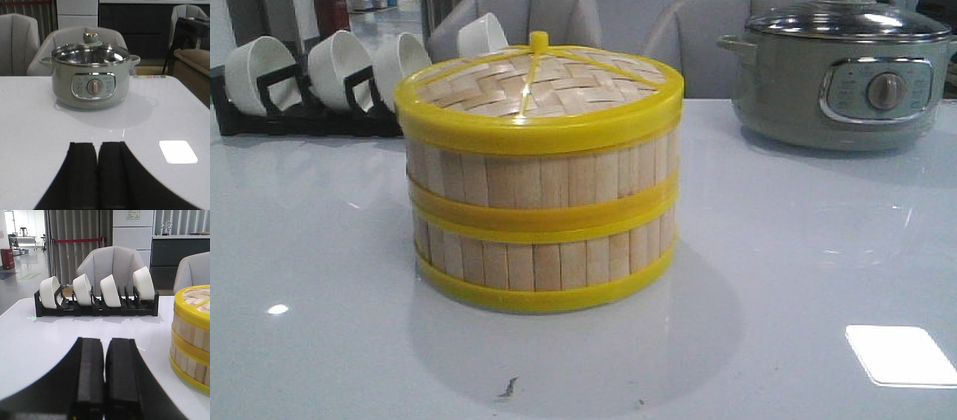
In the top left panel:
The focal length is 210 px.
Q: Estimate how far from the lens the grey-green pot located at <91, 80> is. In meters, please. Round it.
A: The depth is 0.56 meters.
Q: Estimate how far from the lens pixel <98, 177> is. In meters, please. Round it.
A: The depth is 0.10 meters.
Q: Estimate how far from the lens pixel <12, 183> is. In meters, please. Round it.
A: The depth is 0.39 meters.
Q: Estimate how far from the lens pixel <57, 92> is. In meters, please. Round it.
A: The depth is 0.62 meters.
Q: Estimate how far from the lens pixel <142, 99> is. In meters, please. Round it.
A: The depth is 0.71 meters.
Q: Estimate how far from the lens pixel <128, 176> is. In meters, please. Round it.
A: The depth is 0.09 meters.
